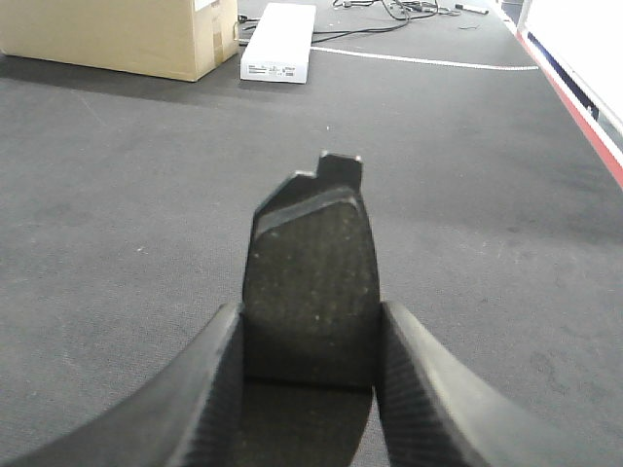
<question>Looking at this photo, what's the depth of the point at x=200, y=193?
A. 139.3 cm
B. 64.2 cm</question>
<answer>B</answer>
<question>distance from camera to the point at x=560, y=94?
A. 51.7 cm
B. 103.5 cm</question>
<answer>B</answer>
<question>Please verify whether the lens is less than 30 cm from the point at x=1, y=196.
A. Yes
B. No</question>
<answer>B</answer>
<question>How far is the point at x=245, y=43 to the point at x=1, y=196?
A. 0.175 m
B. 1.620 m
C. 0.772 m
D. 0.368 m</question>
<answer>C</answer>
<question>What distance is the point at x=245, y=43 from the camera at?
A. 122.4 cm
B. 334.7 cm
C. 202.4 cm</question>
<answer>A</answer>
